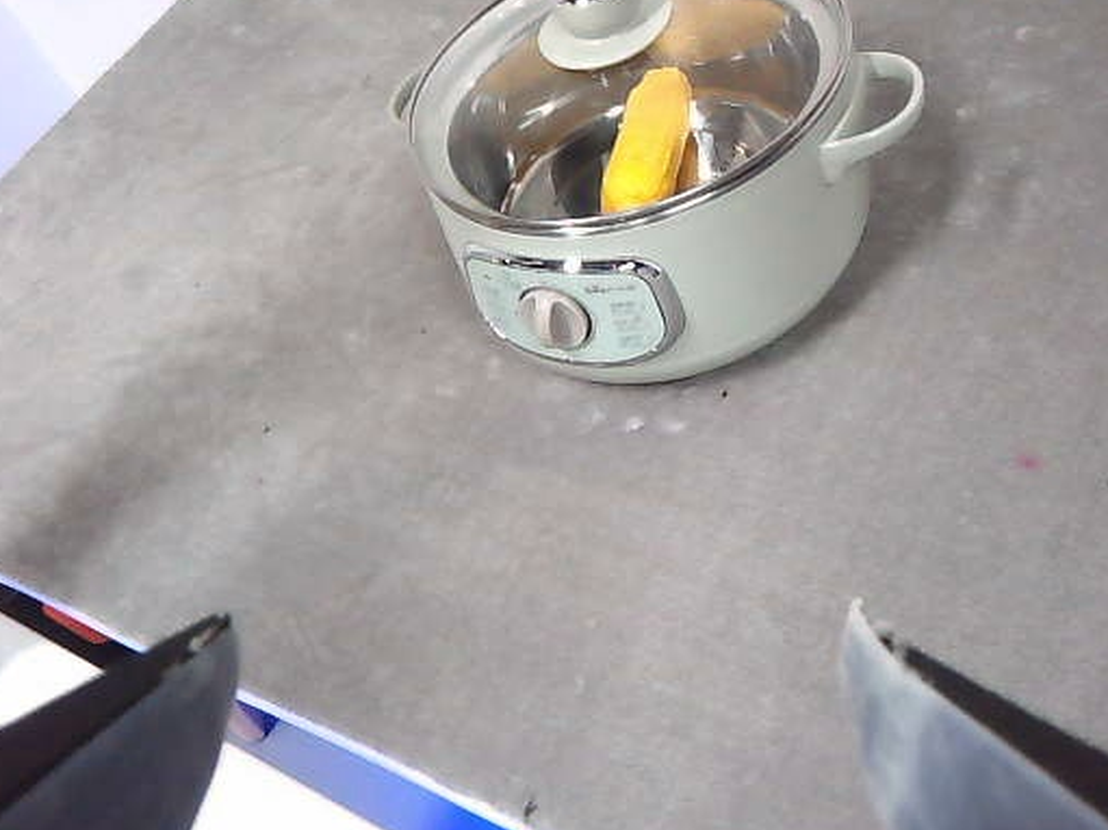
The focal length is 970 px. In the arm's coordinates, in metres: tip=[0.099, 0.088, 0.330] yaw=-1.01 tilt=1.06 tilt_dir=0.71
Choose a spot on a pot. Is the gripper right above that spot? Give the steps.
Pot: pixel (781, 263)
Going straight down, the gripper lands: below the picture
Offset right in the picture ~ 0.057 m
Offset up in the picture ~ 0.321 m
Picture right, in the arm's axes = (cos(yaw), sin(yaw)) = (cos(-1.01), sin(-1.01)) = (0.532, -0.847)
Picture up, in the arm's axes = (-sin(yaw), cos(yaw)) = (0.847, 0.532)
Move = offset right * picture right + offset up * picture up = 0.057 * (0.532, -0.847) + 0.321 * (0.847, 0.532) = (0.302, 0.122) m
New position = tip + move = (0.099, 0.088) + (0.302, 0.122) = (0.401, 0.210) m
Length of the move = sqrt(0.302**2 + 0.122**2) = 0.326 m
Lined up (within 0.02 m)? 0.326 >= 0.02, so no
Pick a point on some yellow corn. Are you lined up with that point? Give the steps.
Yellow corn: pixel (651, 137)
Going straight down, the gripper lands: below the picture
Offset right in the picture ~ 0.002 m
Offset up in the picture ~ 0.380 m
Picture right, in the arm's axes = (cos(yaw), sin(yaw)) = (cos(-1.01), sin(-1.01)) = (0.532, -0.847)
Picture up, in the arm's axes = (-sin(yaw), cos(yaw)) = (0.847, 0.532)
Move = offset right * picture right + offset up * picture up = 0.002 * (0.532, -0.847) + 0.380 * (0.847, 0.532) = (0.323, 0.200) m
New position = tip + move = (0.099, 0.088) + (0.323, 0.200) = (0.422, 0.288) m
Length of the move = sqrt(0.323**2 + 0.200**2) = 0.380 m
Lined up (within 0.02 m)? 0.380 >= 0.02, so no
